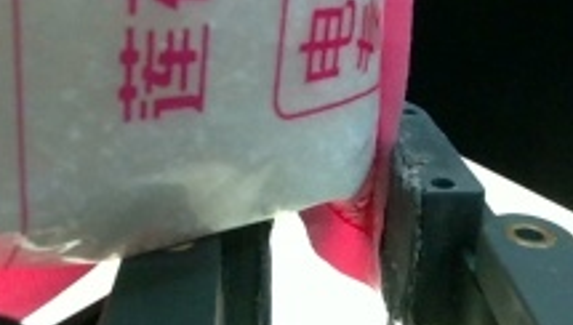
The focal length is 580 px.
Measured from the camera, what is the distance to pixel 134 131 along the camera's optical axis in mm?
63

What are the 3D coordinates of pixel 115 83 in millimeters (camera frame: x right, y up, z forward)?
(-18, 8, 61)

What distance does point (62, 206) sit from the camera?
63 millimetres

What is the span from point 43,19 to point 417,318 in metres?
0.062

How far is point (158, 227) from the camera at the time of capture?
0.228 ft

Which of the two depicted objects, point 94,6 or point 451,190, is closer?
point 94,6

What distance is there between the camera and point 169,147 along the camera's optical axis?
2.58 inches

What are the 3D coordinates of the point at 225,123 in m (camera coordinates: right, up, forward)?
(-0.007, 0.005, 0.068)

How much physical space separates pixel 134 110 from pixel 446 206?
0.139 ft

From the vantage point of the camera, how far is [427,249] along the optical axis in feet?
0.261

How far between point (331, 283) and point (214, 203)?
0.162 metres

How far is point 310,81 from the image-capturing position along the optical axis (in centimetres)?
7.2

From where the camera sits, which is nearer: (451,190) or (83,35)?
(83,35)

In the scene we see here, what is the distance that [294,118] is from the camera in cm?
7.2

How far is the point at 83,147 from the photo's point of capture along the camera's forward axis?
2.43 inches

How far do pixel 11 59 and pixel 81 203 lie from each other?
0.68 inches

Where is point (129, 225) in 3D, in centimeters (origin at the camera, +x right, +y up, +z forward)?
(-1.8, -0.7, 6.8)

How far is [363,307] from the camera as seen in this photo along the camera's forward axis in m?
0.220
